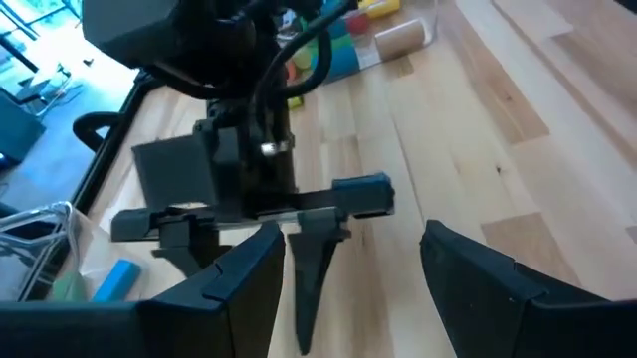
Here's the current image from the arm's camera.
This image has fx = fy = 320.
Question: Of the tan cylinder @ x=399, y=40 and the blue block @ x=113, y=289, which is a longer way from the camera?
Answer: The farther one is the tan cylinder.

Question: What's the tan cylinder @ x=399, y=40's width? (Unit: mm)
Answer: roughly 37 mm

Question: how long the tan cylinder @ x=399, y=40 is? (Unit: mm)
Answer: Roughly 63 mm.

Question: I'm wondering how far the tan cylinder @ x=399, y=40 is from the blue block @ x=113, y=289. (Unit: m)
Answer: It's about 0.449 m.

